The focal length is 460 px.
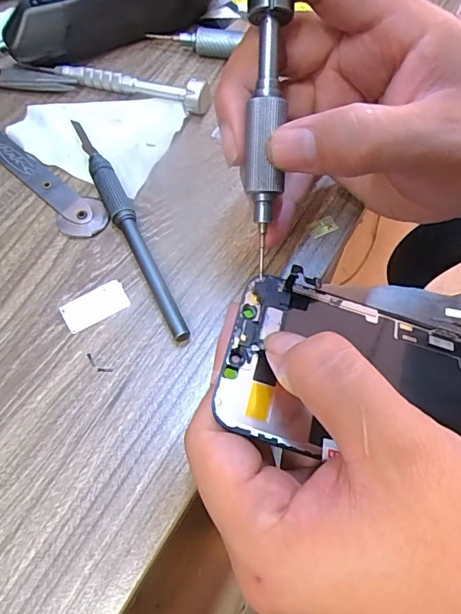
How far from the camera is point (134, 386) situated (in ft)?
0.681

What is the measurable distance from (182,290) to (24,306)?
0.077 meters

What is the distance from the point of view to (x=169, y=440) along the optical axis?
0.647 feet

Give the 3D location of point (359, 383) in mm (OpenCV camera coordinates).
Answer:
(38, 23, 136)

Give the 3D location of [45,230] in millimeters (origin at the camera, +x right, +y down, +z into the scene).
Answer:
(-99, -41, 245)

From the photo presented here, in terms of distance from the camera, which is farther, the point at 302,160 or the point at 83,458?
the point at 83,458

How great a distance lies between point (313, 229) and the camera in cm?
24.6

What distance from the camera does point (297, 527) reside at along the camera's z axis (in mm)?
131

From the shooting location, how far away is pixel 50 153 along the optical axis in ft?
0.873

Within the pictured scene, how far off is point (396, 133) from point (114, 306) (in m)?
0.145

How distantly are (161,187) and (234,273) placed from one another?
0.069 meters

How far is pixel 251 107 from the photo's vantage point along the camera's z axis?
0.572ft

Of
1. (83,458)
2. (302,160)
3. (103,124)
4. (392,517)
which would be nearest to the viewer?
(392,517)

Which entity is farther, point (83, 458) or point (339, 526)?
point (83, 458)

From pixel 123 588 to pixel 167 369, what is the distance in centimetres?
8.7

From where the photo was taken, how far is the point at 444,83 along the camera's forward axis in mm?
175

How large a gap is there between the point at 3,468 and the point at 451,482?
0.557ft

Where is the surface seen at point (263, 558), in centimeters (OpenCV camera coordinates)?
(0.9, 7.1, 13.0)

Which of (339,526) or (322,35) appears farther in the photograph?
(322,35)

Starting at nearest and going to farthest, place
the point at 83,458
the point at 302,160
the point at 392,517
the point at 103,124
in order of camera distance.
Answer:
1. the point at 392,517
2. the point at 302,160
3. the point at 83,458
4. the point at 103,124

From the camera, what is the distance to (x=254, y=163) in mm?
178

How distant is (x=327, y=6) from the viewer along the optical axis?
172 millimetres

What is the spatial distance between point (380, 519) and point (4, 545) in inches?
5.65
